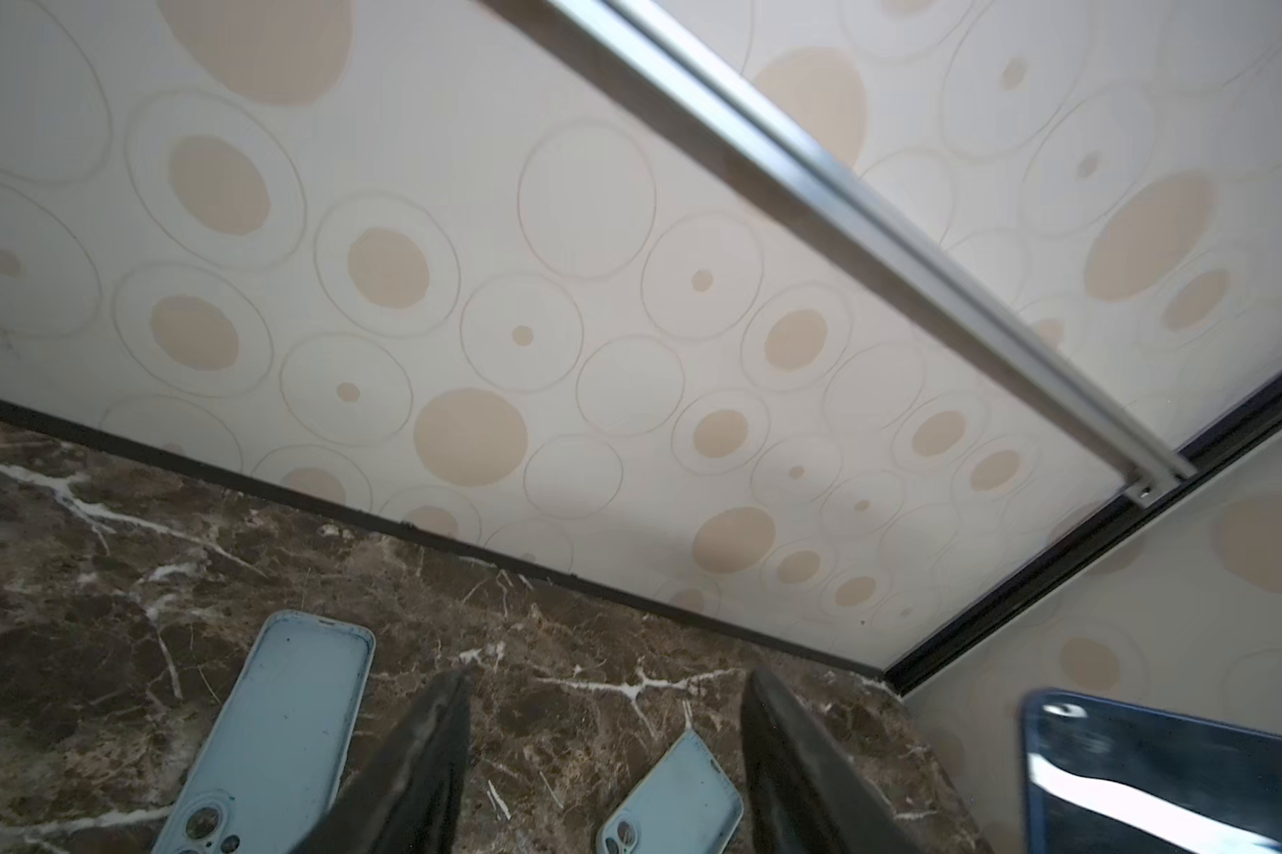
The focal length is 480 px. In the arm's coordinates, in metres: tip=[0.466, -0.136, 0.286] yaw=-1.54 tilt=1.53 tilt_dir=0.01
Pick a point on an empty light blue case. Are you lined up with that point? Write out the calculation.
Empty light blue case: pixel (285, 731)
Where the gripper would land if it went straight down: below the image
Offset right in the image ~ -0.058 m
Offset up in the image ~ 0.116 m
Image right, in the arm's axes = (cos(yaw), sin(yaw)) = (cos(-1.54), sin(-1.54)) = (0.031, -1.000)
Image up, in the arm's axes = (-sin(yaw), cos(yaw)) = (1.000, 0.031)
Move = offset right * image right + offset up * image up = -0.058 * (0.031, -1.000) + 0.116 * (1.000, 0.031) = (0.114, 0.062) m
New position = tip + move = (0.466, -0.136) + (0.114, 0.062) = (0.580, -0.074) m
Length of the move = sqrt(0.114**2 + 0.062**2) = 0.130 m
Lined up (within 0.02 m)? 0.130 >= 0.02, so no
